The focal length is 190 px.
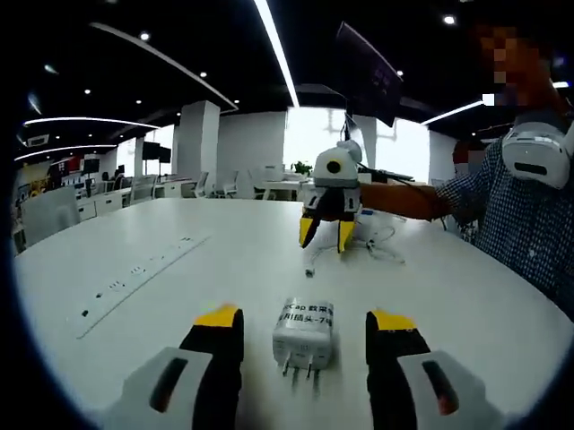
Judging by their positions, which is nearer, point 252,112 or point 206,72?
point 206,72

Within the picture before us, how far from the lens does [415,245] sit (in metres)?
0.320

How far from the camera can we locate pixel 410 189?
0.410m

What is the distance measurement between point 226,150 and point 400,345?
547.8 cm

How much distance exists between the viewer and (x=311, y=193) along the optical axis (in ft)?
1.092

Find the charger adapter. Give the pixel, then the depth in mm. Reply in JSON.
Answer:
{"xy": [303, 333], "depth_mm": 96}

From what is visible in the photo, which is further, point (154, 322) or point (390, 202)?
point (390, 202)

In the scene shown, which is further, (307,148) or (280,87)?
(307,148)

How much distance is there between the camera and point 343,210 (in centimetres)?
31.6

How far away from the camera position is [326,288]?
0.653 feet

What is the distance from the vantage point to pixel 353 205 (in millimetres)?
298

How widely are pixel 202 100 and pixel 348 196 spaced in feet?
14.959

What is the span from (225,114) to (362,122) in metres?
3.798

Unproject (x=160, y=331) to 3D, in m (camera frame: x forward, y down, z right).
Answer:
(0.107, 0.094, -0.117)

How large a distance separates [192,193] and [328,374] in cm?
377.1

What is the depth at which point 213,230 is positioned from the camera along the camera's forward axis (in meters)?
0.370

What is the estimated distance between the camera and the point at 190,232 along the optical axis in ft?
1.137

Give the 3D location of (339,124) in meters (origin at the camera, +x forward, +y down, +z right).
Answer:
(4.380, -2.467, 1.050)
